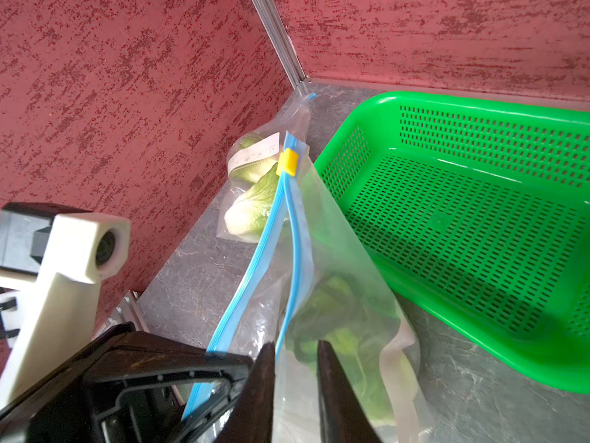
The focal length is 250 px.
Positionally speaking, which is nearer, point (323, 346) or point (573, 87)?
point (323, 346)

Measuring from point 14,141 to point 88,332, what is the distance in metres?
0.463

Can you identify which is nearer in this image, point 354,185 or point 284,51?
point 354,185

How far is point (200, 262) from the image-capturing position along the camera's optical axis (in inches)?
22.64

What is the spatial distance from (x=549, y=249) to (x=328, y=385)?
1.281ft

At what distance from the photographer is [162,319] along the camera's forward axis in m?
0.549

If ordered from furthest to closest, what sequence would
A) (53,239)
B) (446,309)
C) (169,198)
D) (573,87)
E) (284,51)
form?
(284,51)
(169,198)
(573,87)
(446,309)
(53,239)

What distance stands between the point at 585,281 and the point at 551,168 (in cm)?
13.2

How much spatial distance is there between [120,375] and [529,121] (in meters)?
0.452

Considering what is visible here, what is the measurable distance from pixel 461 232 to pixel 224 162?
0.577m

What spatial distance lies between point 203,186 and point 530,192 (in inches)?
26.17

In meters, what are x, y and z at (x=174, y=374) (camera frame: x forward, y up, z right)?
(0.133, -0.076, -0.065)

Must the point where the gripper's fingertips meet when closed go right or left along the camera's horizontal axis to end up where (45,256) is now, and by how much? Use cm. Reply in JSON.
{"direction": "left", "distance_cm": 11.6}

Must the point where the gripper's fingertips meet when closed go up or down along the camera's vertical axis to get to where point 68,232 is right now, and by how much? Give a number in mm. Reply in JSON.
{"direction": "up", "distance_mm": 44}

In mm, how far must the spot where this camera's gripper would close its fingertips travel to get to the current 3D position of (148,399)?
101

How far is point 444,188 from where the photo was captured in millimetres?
399

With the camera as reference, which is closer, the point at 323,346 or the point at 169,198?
the point at 323,346

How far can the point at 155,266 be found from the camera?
2.170 feet

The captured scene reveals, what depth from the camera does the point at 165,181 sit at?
597mm

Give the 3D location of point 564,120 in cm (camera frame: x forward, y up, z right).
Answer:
(28.1, 10.6, 30.4)

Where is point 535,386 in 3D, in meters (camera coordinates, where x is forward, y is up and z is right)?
(0.275, -0.166, 0.260)

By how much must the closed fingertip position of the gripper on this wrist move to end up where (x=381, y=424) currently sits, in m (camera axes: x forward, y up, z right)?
(0.100, -0.098, 0.067)

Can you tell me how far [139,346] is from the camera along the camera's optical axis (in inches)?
5.61

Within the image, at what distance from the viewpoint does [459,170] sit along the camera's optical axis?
40.1 centimetres

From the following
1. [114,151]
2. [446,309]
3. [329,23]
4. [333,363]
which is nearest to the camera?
[333,363]

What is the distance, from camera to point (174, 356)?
13.8 centimetres

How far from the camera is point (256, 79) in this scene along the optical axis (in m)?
0.667
